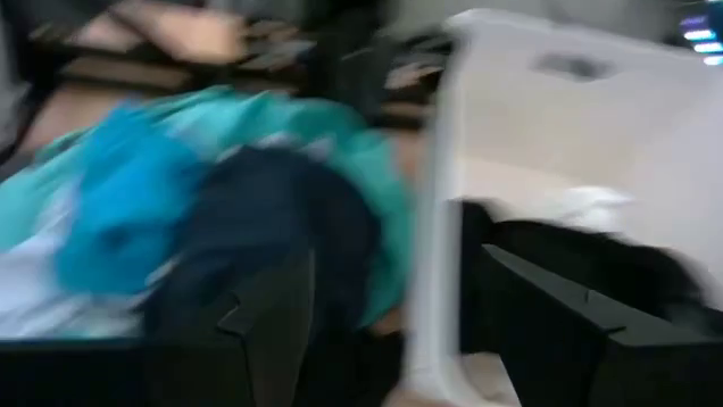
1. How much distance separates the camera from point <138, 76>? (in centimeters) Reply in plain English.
The depth of point <138, 76> is 51.5 centimetres.
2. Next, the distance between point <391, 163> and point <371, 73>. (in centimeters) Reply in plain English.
Between point <391, 163> and point <371, 73>, the distance is 24.6 centimetres.
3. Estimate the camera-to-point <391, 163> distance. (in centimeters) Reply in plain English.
Relative to the camera, point <391, 163> sits at a depth of 51.9 centimetres.
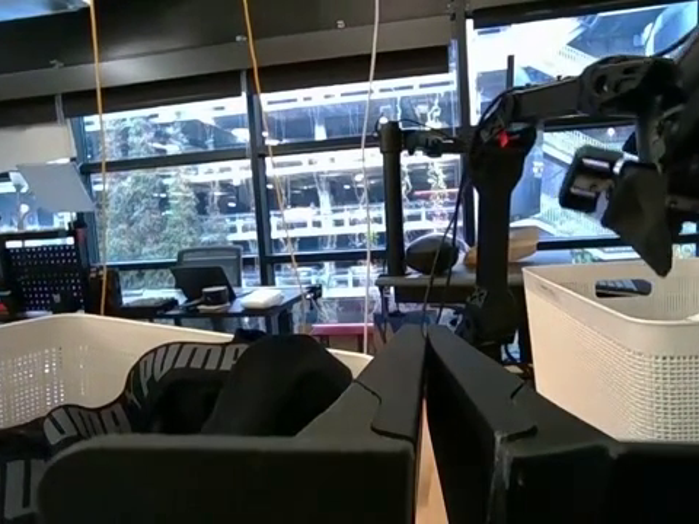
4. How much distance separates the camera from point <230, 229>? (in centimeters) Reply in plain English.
The depth of point <230, 229> is 350.5 centimetres.
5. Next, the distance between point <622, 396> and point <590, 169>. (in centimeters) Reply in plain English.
Between point <622, 396> and point <590, 169>, the distance is 18.2 centimetres.
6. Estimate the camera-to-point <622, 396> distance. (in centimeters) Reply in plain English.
Relative to the camera, point <622, 396> sits at a depth of 36.1 centimetres.
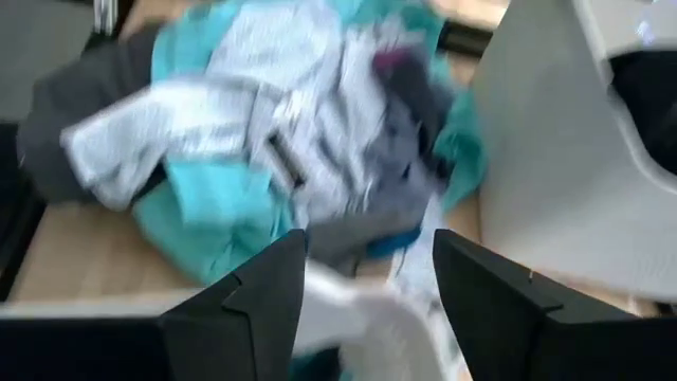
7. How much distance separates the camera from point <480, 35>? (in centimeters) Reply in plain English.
The depth of point <480, 35> is 60.8 centimetres.
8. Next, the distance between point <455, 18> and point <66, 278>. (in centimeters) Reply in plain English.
Between point <455, 18> and point <66, 278>, the distance is 67.8 centimetres.
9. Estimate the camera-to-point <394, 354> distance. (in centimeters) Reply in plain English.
Relative to the camera, point <394, 354> sits at a depth of 14.7 centimetres.
